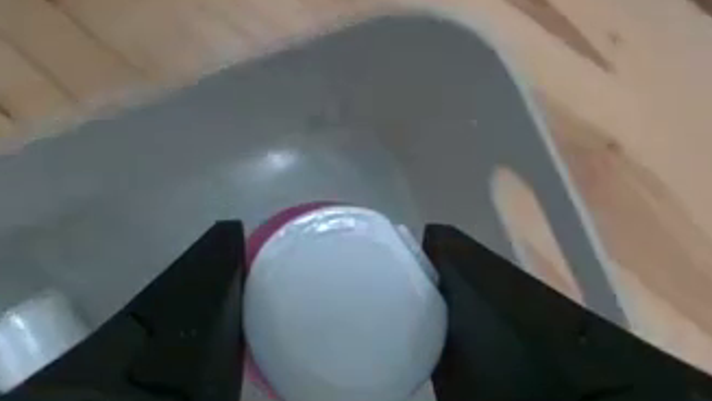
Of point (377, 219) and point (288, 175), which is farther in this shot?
point (288, 175)

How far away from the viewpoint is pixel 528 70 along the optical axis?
0.234 meters

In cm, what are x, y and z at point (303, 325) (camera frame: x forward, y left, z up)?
(8.8, 0.7, -1.5)

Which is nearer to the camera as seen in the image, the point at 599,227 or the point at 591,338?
the point at 591,338

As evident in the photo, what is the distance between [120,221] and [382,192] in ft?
0.257

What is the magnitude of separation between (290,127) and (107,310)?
0.074 metres

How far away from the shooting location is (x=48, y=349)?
0.562 ft

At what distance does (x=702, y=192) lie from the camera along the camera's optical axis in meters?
0.241

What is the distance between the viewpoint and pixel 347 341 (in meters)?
0.088

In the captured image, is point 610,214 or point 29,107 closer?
point 29,107

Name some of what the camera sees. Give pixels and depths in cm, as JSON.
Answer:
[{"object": "white cap", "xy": [338, 317], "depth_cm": 8.8}]

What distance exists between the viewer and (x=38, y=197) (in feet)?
0.547

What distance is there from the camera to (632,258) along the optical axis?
0.234 meters

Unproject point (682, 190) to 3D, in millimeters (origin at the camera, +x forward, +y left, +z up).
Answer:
(240, -103, 4)

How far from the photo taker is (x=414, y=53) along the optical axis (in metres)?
0.157

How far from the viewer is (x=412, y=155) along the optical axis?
0.669 feet

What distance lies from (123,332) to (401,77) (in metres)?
0.116

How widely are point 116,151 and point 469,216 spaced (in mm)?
91
